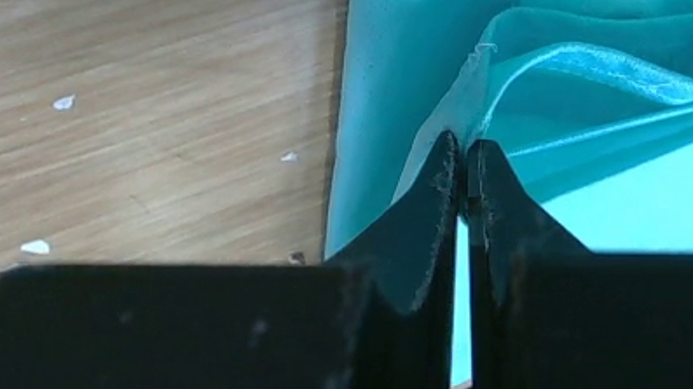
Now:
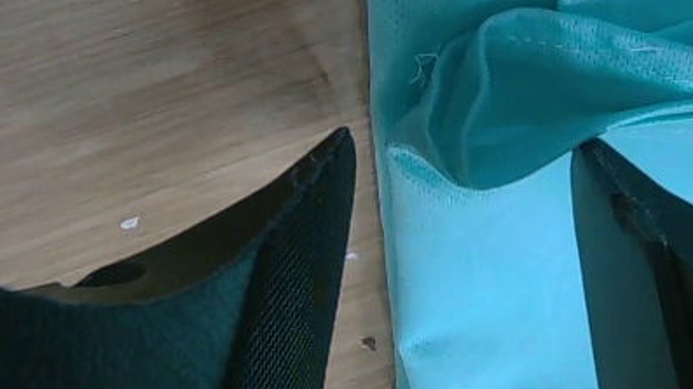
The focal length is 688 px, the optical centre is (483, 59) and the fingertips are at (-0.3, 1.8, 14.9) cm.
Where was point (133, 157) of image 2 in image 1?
[77, 23]
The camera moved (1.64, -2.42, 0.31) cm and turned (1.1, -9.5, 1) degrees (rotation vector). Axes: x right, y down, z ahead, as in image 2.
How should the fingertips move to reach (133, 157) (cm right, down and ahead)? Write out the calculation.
Match in image 1: (77, 23)
Lens distortion: small
With the camera's turn undone = (77, 23) rotated by (-1.1, 9.5, -1) degrees = (218, 44)
Parallax in y = 44 - 157 = -113 px
Pixels from centre = 44 - 59 = -15 px
Depth = (focal length * move down - pixels from centre * move ahead) / parallax = (688 * (-2.42) - (-15) * 0.31) / (-113) = (-1664.96 - (-4.65)) / (-113) = -1660.31 / (-113) = 14.7 cm
Right of the camera = (x - centre x) * depth / focal length = (133 - 483) * 14.7 / 688 = -7.5 cm
Down from the camera = (y - centre y) * depth / focal length = (157 - 59) * 14.7 / 688 = 2.1 cm
From the fingertips = (right, down, depth) - fingertips = (-7.5, 2.1, 14.7) - (-0.3, 1.8, 14.9) = (-7.2, 0.3, -0.2) cm
Would the fingertips close on that exact spot? no
